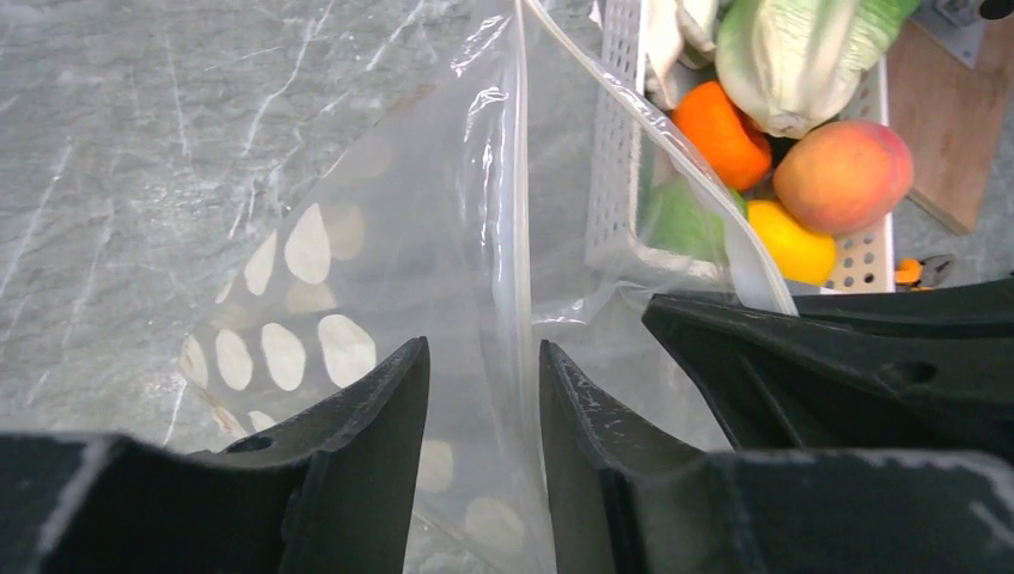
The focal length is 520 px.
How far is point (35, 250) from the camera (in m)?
0.289
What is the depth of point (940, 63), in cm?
52.3
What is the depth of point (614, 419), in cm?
8.9
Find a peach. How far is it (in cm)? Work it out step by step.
Position in the image: (843, 173)
Opposite edges: (815, 131), (875, 220)
Span in pixels = sqrt((875 - 815)^2 + (220 - 131)^2) = 107 px
True span ≈ 7.0 cm
Distance = focal length * true span / span in pixels = 520 * 7.0 / 107 = 34.0 cm
